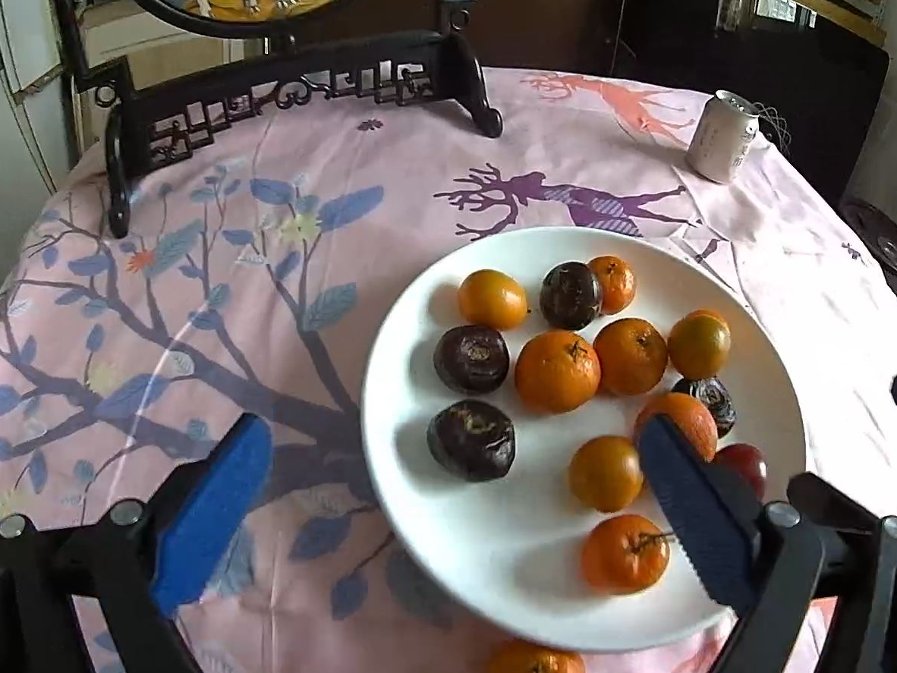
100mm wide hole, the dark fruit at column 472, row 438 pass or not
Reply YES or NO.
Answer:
YES
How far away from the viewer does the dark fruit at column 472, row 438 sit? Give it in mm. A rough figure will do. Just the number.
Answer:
208
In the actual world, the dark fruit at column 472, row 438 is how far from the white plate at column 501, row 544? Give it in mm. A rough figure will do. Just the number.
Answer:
54
